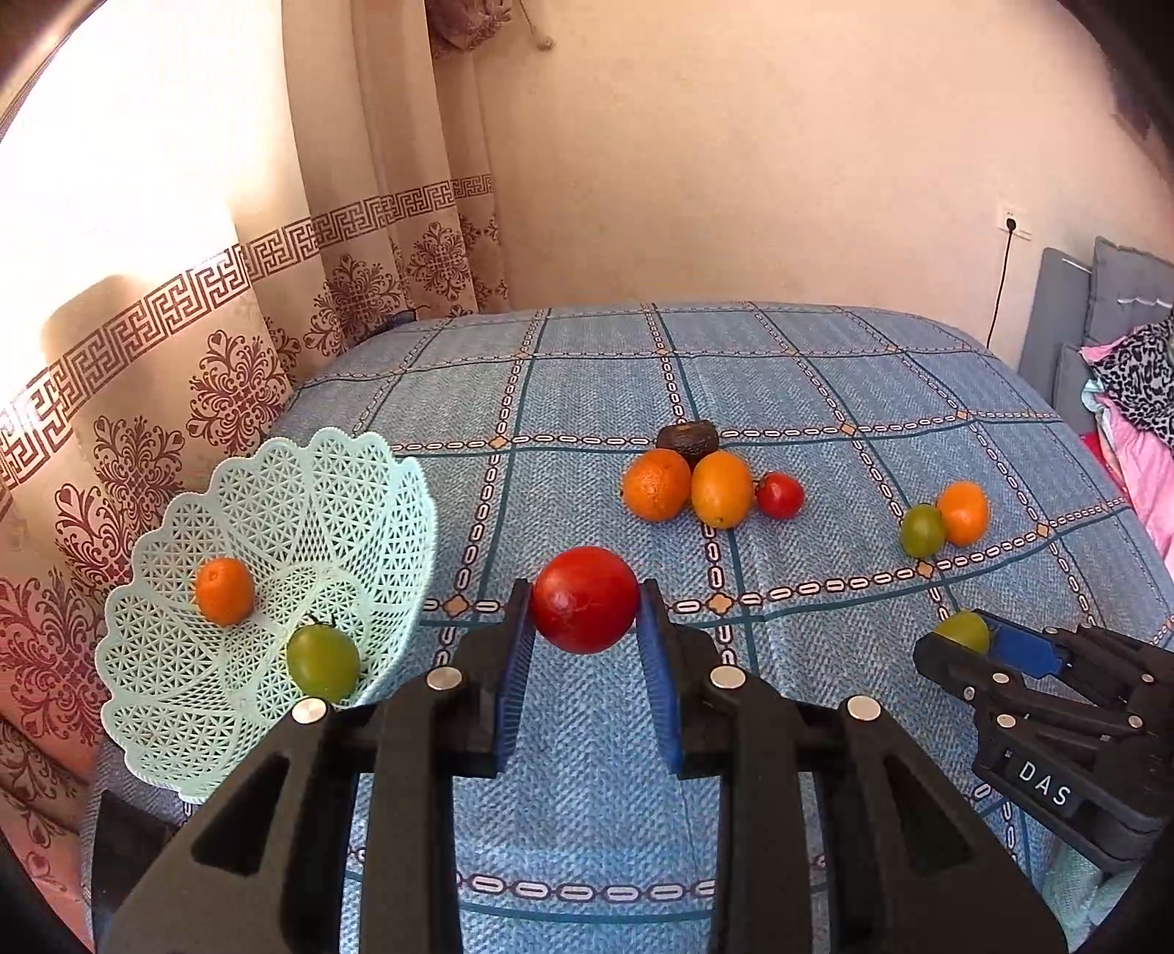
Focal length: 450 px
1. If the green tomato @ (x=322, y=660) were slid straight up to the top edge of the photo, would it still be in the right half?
no
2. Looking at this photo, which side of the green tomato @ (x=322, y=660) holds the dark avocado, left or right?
right
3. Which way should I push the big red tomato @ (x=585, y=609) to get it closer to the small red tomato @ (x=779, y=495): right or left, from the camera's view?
right
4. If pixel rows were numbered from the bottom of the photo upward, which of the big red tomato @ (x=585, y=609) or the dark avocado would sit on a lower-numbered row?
the big red tomato
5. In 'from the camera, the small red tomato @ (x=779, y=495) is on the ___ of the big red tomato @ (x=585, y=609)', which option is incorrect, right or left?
left
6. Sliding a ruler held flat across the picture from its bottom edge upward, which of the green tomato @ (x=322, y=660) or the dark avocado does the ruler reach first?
the green tomato
